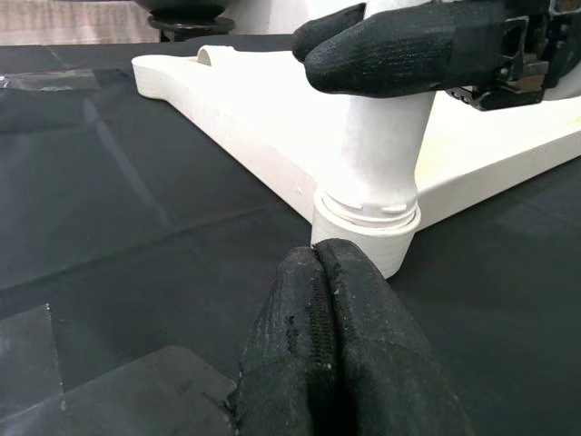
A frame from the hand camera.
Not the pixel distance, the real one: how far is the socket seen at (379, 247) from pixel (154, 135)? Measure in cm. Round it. Roughly 23 centimeters.
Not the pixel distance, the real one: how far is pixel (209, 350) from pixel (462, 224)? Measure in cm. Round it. Roughly 18 centimeters.
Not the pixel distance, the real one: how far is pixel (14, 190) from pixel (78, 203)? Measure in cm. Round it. Roughly 5 centimeters.
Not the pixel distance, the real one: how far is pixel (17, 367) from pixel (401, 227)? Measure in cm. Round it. Roughly 17 centimeters.
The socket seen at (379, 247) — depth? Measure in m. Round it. 0.18 meters, roughly.
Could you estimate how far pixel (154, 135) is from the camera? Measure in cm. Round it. Approximately 32 centimeters.
